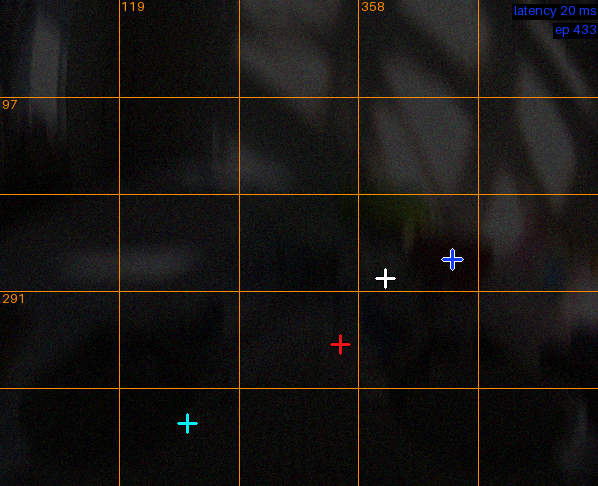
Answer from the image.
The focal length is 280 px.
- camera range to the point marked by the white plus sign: 22 centimeters
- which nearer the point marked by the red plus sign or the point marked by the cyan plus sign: The point marked by the cyan plus sign
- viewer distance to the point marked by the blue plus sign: 25 centimeters
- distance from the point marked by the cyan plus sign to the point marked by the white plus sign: 20 centimeters
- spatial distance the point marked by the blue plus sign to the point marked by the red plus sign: 15 centimeters
